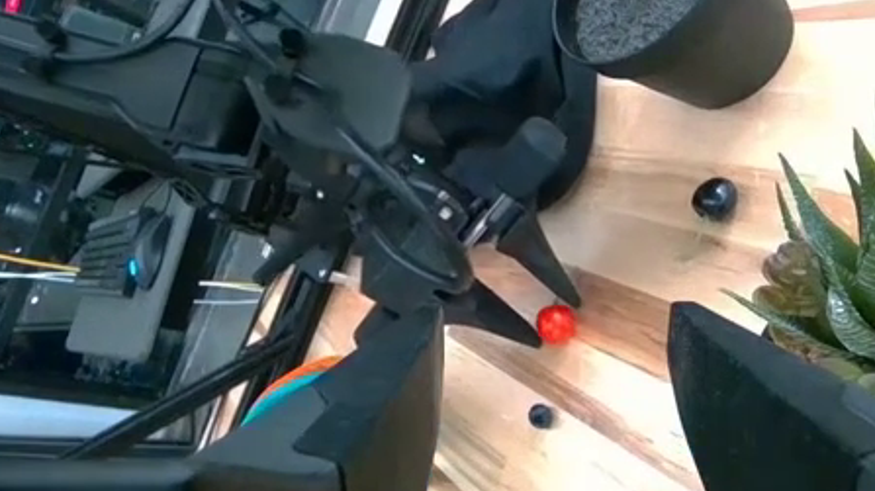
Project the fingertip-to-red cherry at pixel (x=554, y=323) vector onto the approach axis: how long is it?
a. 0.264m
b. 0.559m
a.

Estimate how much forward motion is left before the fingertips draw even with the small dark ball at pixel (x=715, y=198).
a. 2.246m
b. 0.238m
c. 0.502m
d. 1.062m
b.

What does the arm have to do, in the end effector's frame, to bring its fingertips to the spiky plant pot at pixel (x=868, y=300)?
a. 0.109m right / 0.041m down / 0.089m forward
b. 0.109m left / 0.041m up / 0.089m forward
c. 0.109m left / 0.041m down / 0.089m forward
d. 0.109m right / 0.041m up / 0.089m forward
a.

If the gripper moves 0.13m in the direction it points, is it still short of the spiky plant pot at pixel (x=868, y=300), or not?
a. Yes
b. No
b.

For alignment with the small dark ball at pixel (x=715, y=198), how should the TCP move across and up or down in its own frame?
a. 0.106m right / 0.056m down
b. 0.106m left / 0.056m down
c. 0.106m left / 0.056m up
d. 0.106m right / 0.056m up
a.

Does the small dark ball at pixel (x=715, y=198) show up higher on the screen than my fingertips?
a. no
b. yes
b.

